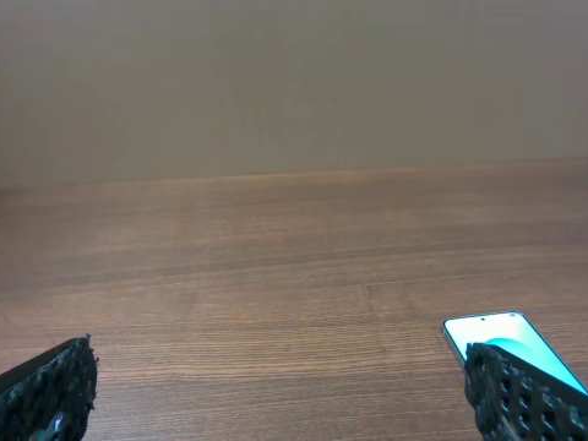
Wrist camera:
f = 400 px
From the viewpoint of this photo, the spot at pixel 276,244 is eighteen inches away.
When the spot at pixel 86,230 and the spot at pixel 312,275 are compared by distance to the camera, the closer is the spot at pixel 312,275.
Out of the spot at pixel 99,63 and the spot at pixel 429,232, closest to the camera is the spot at pixel 429,232.
Of the two, the spot at pixel 90,311 and the spot at pixel 349,354, the farther is the spot at pixel 90,311.
The estimated distance from the spot at pixel 312,275 to the spot at pixel 429,232 is six inches.
The spot at pixel 349,354 and the spot at pixel 90,311 are ten inches apart.
The spot at pixel 86,230 lies at a distance from the spot at pixel 99,63 of about nine inches.
